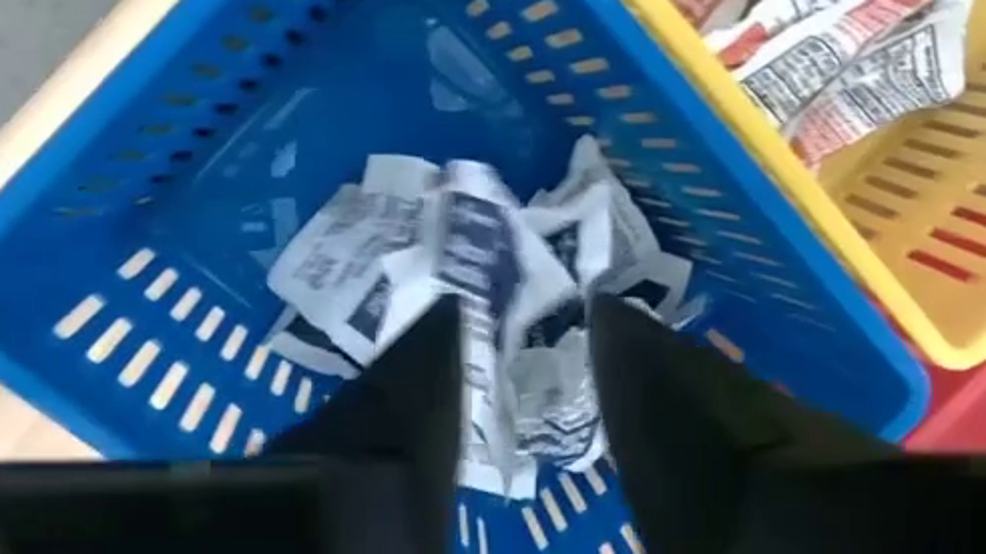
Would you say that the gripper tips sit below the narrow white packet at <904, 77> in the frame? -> Yes.
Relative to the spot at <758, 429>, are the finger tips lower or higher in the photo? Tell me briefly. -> In the photo, the finger tips appear higher than the spot at <758, 429>.
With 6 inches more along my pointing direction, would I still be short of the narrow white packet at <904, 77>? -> no
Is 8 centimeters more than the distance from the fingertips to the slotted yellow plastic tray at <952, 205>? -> no
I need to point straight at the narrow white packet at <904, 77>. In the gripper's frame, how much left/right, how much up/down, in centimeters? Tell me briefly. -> Move 10 centimeters to the right and 3 centimeters up.
